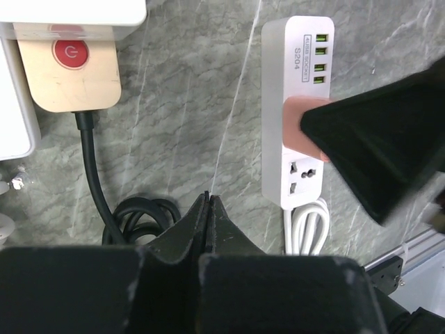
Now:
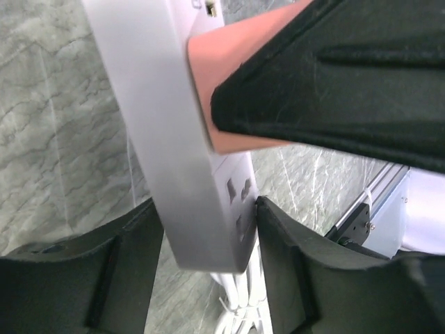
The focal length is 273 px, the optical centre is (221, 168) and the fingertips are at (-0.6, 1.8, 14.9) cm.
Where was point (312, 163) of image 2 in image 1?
[355, 203]
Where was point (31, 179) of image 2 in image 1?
[158, 152]
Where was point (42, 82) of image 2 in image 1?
[185, 92]
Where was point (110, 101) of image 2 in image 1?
[219, 113]
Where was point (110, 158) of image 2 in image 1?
[207, 151]
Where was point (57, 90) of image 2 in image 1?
[191, 99]
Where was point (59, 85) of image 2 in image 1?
[194, 95]
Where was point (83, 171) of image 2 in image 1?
[188, 155]
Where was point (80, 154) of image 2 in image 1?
[190, 143]
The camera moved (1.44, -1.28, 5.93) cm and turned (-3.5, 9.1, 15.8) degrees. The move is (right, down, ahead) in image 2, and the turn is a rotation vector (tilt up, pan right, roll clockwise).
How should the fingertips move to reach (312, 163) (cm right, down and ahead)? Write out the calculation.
Match in image 1: (355, 203)
Lens distortion: small
With the camera's turn undone = (355, 203) rotated by (3.5, -9.1, -15.8) degrees = (307, 155)
Shift in y = 155 - 163 = -8 px, too small to triangulate
Estimated depth ~ 31.0 cm
Right of the camera = (x - centre x) * depth / focal length = (312 - 221) * 31.0 / 273 = 10.3 cm
Down from the camera = (y - centre y) * depth / focal length = (163 - 168) * 31.0 / 273 = -0.6 cm
From the fingertips = (right, down, depth) - fingertips = (10.3, -0.6, 31.0) - (-0.6, 1.8, 14.9) = (10.9, -2.4, 16.1) cm
Would the fingertips close on that exact spot? no
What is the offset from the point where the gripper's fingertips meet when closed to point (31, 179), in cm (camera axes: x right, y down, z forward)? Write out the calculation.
Match in image 1: (158, 152)
Lens distortion: small
With the camera's turn undone = (158, 152) rotated by (3.5, -9.1, -15.8) degrees = (106, 159)
Shift in x = 106 - 31 = 75 px
Pixels from centre = 106 - 221 = -115 px
Depth = (focal length * move right - pixels from centre * move ahead) / shift = (273 * 1.44 - (-115) * 5.93) / 75 = (393.12 - (-681.95)) / 75 = 1075.07 / 75 = 14.3 cm
Right of the camera ~ -10.1 cm
Down from the camera ~ 0.6 cm
From the fingertips = (right, down, depth) - fingertips = (-10.1, 0.6, 14.3) - (-0.6, 1.8, 14.9) = (-9.5, -1.2, -0.6) cm
Would the fingertips close on that exact spot? no
